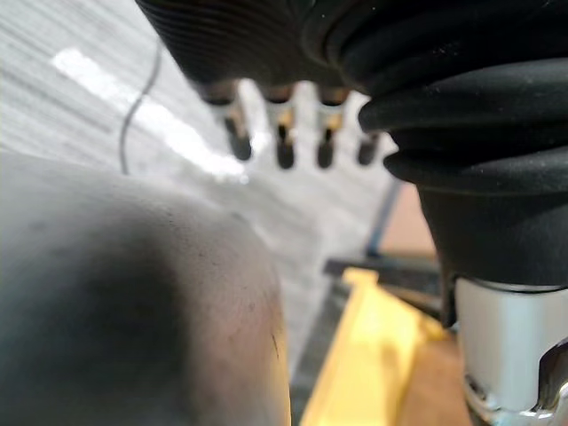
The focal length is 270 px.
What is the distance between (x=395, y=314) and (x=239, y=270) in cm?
50.3

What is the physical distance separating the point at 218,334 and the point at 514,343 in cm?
7.4

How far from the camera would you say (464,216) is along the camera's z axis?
6.2 centimetres

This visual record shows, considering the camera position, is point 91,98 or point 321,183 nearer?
point 91,98

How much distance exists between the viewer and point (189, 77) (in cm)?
10.0

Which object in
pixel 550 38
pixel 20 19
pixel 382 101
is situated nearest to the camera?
pixel 550 38

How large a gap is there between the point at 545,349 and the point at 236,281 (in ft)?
0.28

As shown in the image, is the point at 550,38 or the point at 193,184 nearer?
the point at 550,38

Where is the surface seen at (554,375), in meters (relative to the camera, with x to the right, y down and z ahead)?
(0.070, 0.041, 0.071)

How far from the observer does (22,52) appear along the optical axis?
0.45m

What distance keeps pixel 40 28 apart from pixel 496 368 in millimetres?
737

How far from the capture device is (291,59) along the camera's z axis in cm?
8.6

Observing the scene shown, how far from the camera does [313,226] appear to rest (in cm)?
67.8

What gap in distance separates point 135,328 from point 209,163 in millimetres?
560

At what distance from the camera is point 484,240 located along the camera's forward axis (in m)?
0.06

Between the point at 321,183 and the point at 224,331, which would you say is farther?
the point at 321,183

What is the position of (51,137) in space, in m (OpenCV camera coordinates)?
(-0.414, -0.145, 0.462)

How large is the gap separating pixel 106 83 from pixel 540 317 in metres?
0.66

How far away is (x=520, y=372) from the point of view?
0.225 feet

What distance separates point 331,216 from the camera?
70.2 centimetres

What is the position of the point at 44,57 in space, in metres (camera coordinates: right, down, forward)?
(-0.432, -0.286, 0.463)

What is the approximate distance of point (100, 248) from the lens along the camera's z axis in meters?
0.07

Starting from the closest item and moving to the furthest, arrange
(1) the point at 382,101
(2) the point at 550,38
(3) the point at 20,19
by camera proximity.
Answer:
1. (2) the point at 550,38
2. (1) the point at 382,101
3. (3) the point at 20,19
